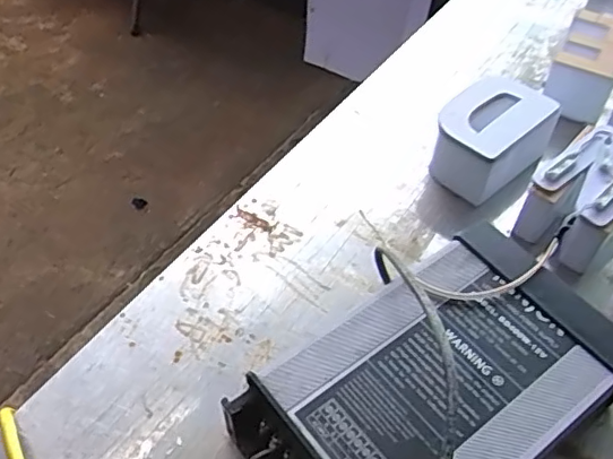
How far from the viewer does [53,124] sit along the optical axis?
1.694 metres

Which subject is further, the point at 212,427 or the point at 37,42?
the point at 37,42

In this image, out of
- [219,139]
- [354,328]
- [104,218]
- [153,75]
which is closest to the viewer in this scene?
[354,328]

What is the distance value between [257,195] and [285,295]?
0.084m

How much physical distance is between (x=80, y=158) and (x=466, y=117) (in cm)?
135.6

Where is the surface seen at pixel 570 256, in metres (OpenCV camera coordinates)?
(0.164, 0.017, 0.401)

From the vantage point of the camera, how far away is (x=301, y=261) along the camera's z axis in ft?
1.327

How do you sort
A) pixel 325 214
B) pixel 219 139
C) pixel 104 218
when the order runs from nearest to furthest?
pixel 325 214
pixel 104 218
pixel 219 139

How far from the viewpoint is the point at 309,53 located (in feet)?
6.089

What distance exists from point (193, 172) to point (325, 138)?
1068 millimetres

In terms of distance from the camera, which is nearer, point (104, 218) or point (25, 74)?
point (104, 218)

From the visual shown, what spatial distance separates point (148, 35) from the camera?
6.582 ft

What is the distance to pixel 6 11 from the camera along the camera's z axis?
2.103 m

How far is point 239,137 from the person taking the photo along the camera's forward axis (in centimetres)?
162.4

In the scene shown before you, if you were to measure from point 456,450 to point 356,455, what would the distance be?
4.4cm

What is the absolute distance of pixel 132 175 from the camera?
1.537 metres

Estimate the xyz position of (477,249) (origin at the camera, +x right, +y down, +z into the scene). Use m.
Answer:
(0.093, 0.011, 0.351)

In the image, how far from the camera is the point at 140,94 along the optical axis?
5.722 ft

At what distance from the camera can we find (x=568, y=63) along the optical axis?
0.480 m

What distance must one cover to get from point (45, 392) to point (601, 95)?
0.423 metres

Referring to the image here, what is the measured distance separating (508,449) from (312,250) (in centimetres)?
17.5

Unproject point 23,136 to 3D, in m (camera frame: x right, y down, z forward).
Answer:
(-0.725, -0.239, 1.652)
